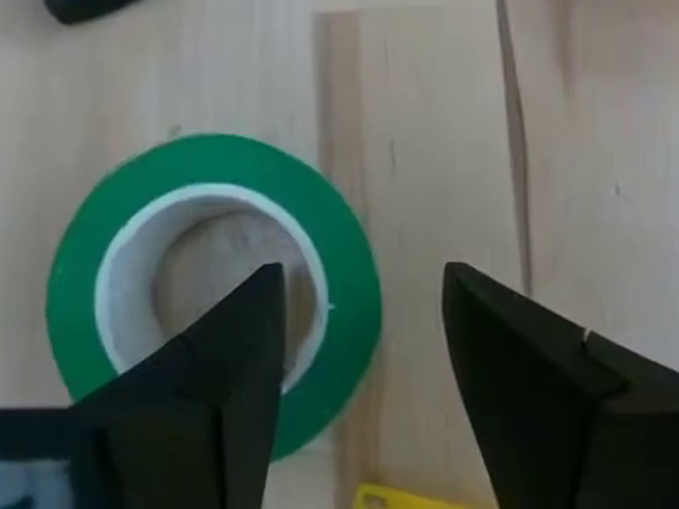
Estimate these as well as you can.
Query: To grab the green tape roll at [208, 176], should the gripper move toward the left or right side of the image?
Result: left
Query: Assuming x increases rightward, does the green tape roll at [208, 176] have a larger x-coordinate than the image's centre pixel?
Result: no
